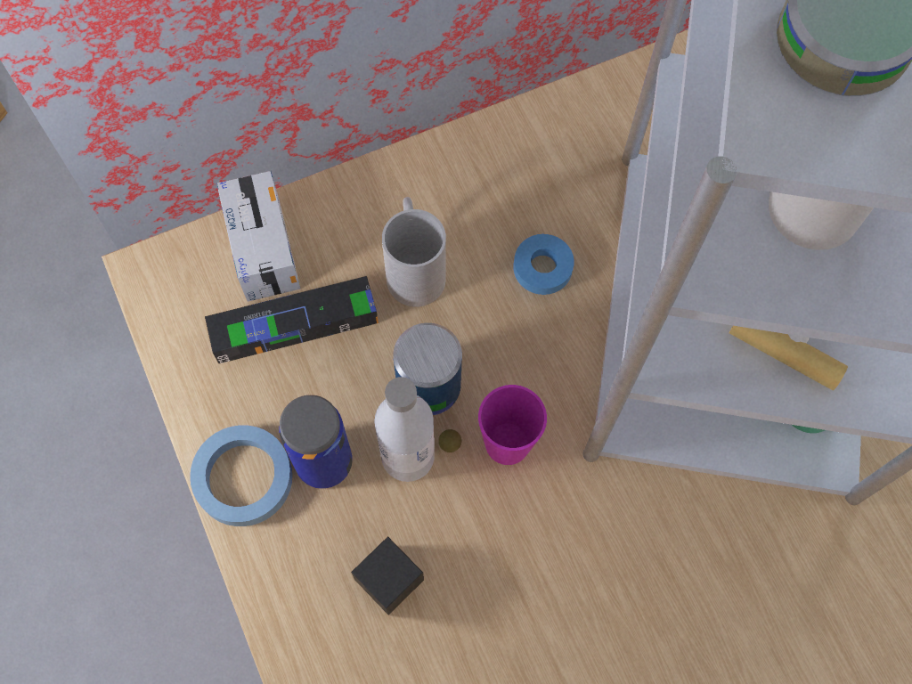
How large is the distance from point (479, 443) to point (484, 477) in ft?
0.130

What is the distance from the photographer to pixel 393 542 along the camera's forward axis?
1.210m

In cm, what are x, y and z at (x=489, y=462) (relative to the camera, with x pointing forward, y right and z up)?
(129.7, 3.8, -13.7)

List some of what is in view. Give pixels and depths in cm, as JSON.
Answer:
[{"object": "cube", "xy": [387, 575], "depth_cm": 119.8}, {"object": "box", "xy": [291, 320], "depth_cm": 131.3}]

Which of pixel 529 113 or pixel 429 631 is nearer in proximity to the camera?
pixel 429 631

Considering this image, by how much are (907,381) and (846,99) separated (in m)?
0.468

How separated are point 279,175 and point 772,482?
894mm

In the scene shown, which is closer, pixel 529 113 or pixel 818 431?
pixel 818 431

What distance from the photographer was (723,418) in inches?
51.20

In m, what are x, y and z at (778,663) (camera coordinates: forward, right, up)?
(1.222, 0.344, -0.342)

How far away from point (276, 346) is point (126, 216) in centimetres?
49.0

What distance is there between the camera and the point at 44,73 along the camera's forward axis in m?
1.343

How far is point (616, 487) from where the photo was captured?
1288 mm

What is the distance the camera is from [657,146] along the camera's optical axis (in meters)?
1.181

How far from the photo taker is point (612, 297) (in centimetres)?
135.5

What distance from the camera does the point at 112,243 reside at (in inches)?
86.69

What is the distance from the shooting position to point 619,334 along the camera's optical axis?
4.380ft

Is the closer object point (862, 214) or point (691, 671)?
point (862, 214)
